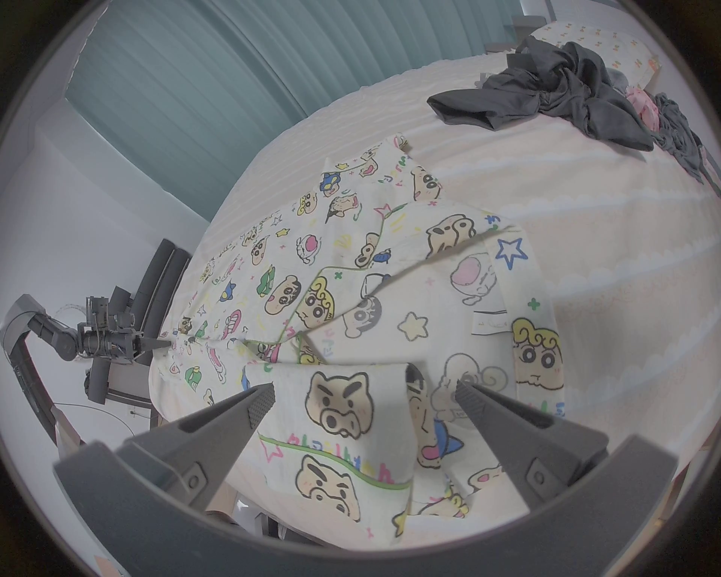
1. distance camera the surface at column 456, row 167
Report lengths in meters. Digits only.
0.186
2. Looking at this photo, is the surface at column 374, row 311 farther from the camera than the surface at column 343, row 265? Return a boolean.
False
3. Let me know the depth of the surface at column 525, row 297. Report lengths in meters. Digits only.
0.106
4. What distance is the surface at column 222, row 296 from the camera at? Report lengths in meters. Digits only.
0.300
